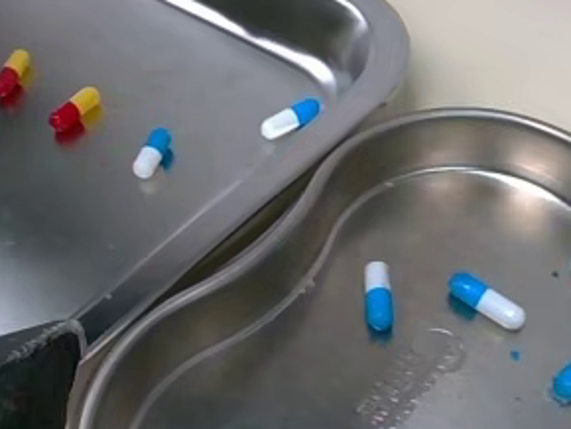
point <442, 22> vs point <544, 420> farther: Point <442, 22>.
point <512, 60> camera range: 288 mm.
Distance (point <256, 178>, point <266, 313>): 42 mm.
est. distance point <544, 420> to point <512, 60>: 145 mm.
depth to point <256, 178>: 231 mm.
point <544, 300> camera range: 218 mm.
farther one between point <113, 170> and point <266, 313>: Point <113, 170>.
